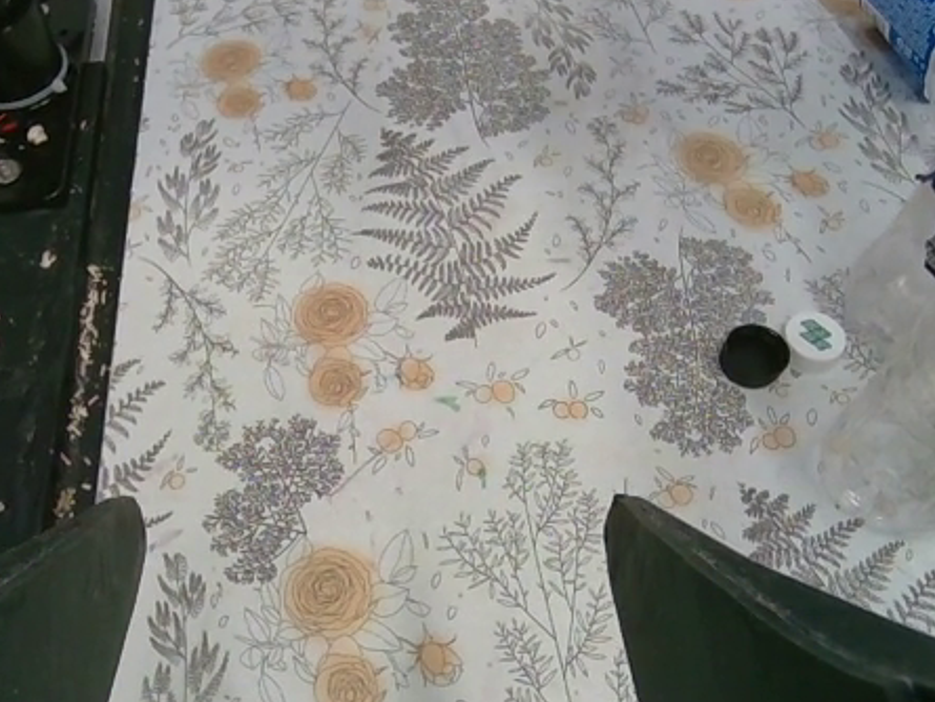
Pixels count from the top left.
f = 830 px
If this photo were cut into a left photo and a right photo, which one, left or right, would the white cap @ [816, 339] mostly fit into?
Right.

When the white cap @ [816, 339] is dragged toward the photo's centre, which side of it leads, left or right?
Left.

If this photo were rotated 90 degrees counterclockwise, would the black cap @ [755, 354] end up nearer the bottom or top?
Top.

